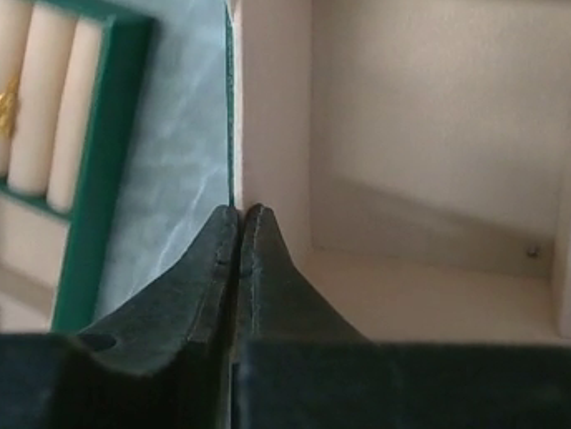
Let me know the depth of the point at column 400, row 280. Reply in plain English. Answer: About 18.6 centimeters from the camera.
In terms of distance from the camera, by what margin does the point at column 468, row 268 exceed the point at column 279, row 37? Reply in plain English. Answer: The point at column 468, row 268 is farther by 3.5 centimeters.
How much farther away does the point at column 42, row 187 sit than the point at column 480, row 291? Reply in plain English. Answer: 2.9 centimeters farther.
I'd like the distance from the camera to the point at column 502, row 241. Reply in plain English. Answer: Roughly 18.4 centimeters from the viewpoint.
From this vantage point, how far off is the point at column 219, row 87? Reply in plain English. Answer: The point at column 219, row 87 sits about 20.1 centimeters away.
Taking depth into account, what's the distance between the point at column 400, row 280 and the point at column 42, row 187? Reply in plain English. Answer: They're about 11.7 centimeters apart.
